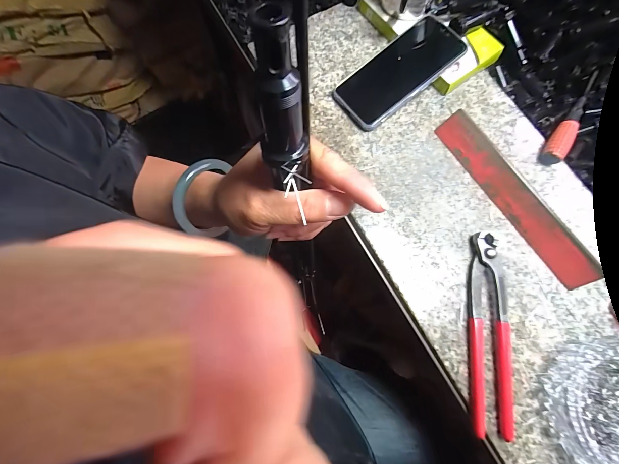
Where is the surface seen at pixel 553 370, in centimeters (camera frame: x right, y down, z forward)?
(24.4, 13.9, 28.7)

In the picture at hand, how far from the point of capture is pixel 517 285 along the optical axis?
311 millimetres

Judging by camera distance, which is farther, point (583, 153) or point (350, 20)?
point (350, 20)

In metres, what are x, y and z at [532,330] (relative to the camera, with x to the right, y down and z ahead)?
(0.233, 0.103, 0.299)

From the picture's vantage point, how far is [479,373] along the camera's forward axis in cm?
28.7

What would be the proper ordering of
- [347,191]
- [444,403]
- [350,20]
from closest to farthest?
[347,191] < [350,20] < [444,403]

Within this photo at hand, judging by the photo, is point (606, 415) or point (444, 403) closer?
point (606, 415)

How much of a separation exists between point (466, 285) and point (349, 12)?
0.40 meters

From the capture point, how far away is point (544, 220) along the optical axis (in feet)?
1.01

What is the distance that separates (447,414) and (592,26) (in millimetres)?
560

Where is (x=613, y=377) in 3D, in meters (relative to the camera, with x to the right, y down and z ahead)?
(0.296, 0.141, 0.279)

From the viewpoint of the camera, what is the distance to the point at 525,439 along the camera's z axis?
27.4 centimetres

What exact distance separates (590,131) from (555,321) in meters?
0.23

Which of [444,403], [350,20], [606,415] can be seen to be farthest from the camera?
[444,403]

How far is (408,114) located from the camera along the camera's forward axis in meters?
0.36

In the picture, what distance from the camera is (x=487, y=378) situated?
289mm

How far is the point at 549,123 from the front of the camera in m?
0.36

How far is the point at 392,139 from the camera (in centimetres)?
35.7

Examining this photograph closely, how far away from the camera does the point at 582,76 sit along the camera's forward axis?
0.36 m

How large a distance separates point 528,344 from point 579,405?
2.44 inches

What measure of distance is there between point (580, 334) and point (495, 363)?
96 mm

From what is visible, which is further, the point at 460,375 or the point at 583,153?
the point at 583,153

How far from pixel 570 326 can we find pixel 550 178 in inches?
6.66
